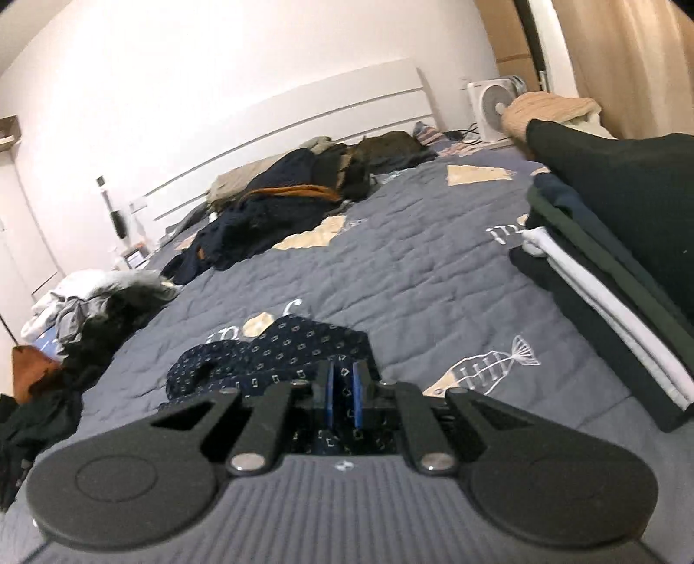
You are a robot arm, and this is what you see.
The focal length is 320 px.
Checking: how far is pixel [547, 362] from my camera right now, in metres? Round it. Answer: That's 0.28 m.
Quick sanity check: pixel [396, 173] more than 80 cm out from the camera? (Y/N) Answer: Y.
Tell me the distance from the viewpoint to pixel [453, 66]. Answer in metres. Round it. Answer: Looks like 1.46 m.
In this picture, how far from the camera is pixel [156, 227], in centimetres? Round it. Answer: 174 cm, roughly.
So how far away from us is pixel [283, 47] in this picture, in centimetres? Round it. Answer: Depth: 136 cm.
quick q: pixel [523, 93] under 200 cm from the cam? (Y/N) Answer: Y.
